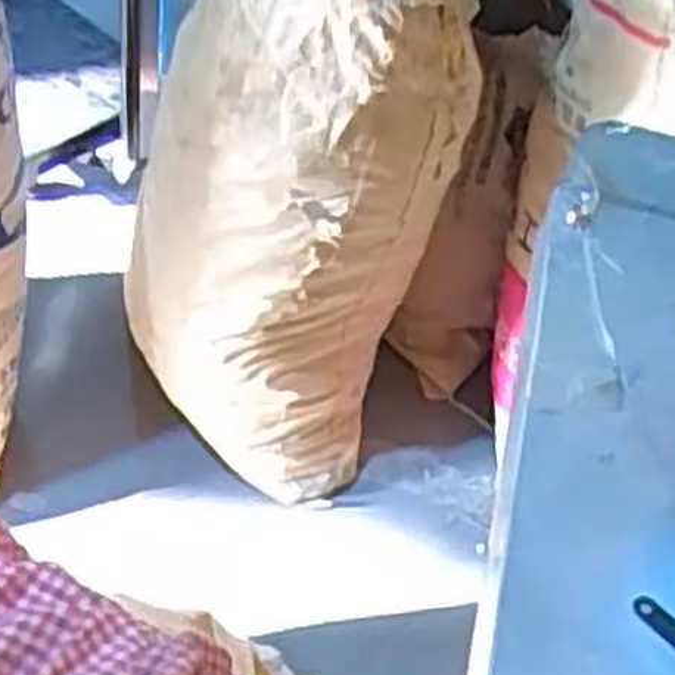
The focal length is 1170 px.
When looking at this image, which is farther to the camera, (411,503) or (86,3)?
(86,3)

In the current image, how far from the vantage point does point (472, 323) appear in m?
1.603

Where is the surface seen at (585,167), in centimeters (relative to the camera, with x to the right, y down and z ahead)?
(11.2, -7.6, 52.9)

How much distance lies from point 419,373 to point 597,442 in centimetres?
110.1

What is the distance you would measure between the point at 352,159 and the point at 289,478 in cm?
43.6

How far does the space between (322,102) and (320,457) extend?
487mm

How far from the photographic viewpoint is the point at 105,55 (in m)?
1.714

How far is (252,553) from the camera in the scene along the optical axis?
4.562 feet

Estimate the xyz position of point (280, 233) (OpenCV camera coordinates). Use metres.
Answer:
(-0.057, -0.105, 1.187)

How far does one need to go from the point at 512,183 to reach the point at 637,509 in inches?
41.78

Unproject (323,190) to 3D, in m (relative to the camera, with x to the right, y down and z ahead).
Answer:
(-0.014, -0.142, 1.135)

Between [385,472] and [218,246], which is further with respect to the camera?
[385,472]

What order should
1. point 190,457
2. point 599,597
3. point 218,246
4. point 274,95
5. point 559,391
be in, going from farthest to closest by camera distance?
point 190,457, point 218,246, point 274,95, point 559,391, point 599,597

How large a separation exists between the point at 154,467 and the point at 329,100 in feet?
1.741

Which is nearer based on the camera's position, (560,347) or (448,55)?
(560,347)

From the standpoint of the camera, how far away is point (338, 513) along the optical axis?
4.585 feet

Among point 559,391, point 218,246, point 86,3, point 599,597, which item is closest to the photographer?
point 599,597

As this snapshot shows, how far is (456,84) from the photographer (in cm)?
113.7

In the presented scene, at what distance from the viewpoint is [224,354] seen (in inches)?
51.77

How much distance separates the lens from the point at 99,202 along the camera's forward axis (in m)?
1.683

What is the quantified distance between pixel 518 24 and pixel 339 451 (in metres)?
0.557

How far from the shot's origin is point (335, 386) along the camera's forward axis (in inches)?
54.15

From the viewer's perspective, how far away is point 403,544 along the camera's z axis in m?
1.385
